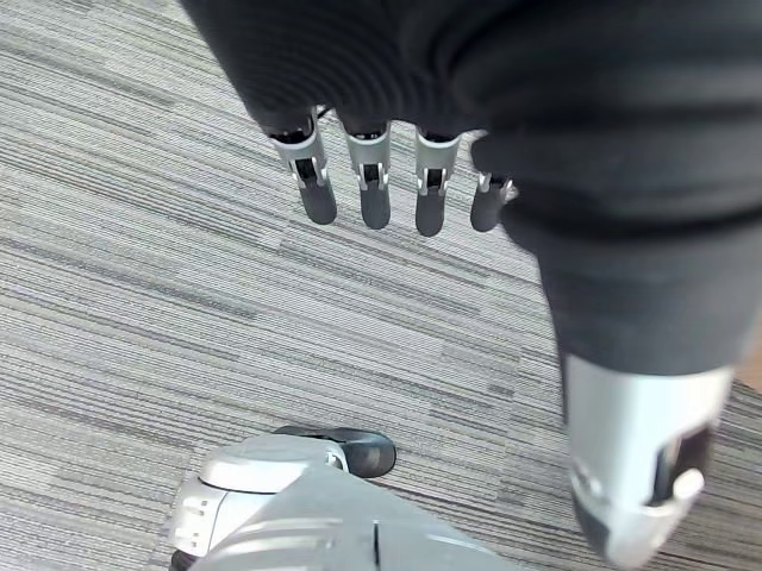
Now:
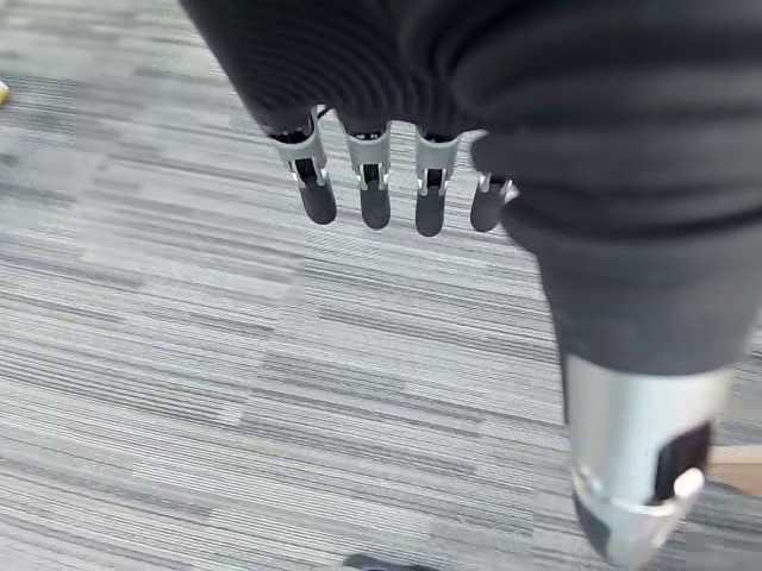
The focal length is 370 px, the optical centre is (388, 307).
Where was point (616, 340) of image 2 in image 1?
on the gripper
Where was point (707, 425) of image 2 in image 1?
on the gripper
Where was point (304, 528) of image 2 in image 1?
[339, 338]
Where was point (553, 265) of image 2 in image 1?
on the gripper
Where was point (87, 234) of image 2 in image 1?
[109, 40]
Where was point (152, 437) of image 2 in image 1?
[196, 248]
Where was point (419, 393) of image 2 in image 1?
[440, 247]
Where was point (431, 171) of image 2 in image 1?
on the gripper
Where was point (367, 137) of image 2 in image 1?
on the gripper
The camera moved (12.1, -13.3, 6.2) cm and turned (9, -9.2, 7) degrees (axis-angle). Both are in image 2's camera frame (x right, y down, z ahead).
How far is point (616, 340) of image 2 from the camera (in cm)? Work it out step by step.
Match in image 1: it moves with the camera, so can't triangulate
Estimated depth ~ 6.2 cm
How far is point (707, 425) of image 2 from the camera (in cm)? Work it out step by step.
Match in image 1: it moves with the camera, so can't triangulate
Estimated depth ~ 6.7 cm
